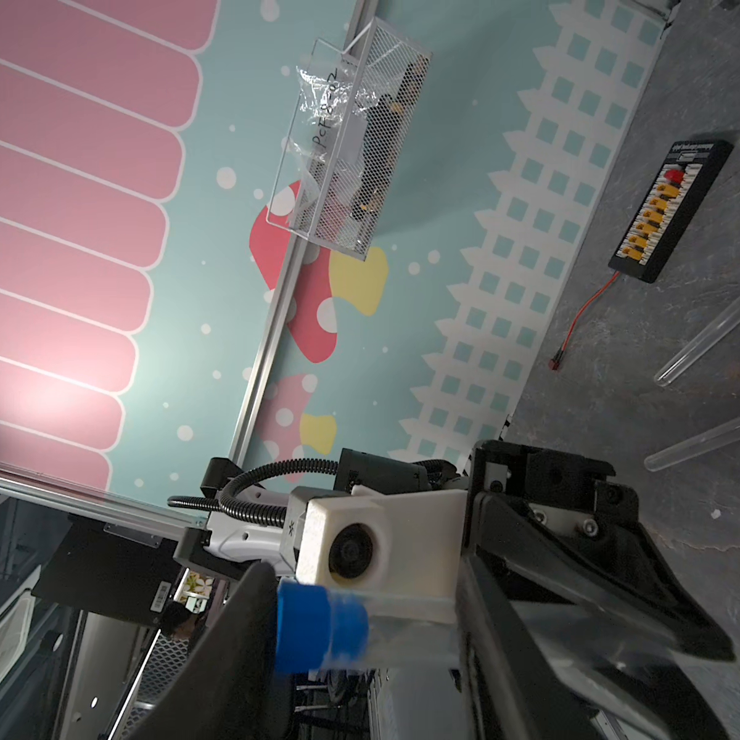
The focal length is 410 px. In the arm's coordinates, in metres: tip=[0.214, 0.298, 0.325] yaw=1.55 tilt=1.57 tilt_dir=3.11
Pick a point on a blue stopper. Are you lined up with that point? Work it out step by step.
Blue stopper: pixel (319, 624)
Spot straight below the gripper: (366, 595)
Error right in the image ≈ -0.003 m
Error up in the image ≈ -0.007 m
Image right, in the arm's axes = (cos(yaw), sin(yaw)) = (cos(1.55), sin(1.55)) = (0.021, 1.000)
Image up, in the arm's axes = (-sin(yaw), cos(yaw)) = (-1.000, 0.021)
Move = error right × image right + error up × image up = -0.003 × (0.021, 1.000) + (-0.007) × (-1.000, 0.021) = (0.007, -0.003) m
New position = tip + move = (0.214, 0.298) + (0.007, -0.003) = (0.221, 0.295) m
Distance to move = √(0.007² + (-0.003)²) = 0.008 m
Lined up (within 0.02 m)? 0.008 < 0.02, so yes
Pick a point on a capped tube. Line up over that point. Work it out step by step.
Capped tube: pixel (729, 317)
Spot straight below the gripper: (366, 595)
Error right in the image ≈ 0.067 m
Error up in the image ≈ 0.278 m
Image right, in the arm's axes = (cos(yaw), sin(yaw)) = (cos(1.55), sin(1.55)) = (0.021, 1.000)
Image up, in the arm's axes = (-sin(yaw), cos(yaw)) = (-1.000, 0.021)
Move = error right × image right + error up × image up = 0.067 × (0.021, 1.000) + 0.278 × (-1.000, 0.021) = (-0.277, 0.073) m
New position = tip + move = (0.214, 0.298) + (-0.277, 0.073) = (-0.063, 0.371) m
Distance to move = √((-0.277)² + 0.073²) = 0.286 m
Lined up before the move (within 0.02 m)? 0.286 ≥ 0.02, so no
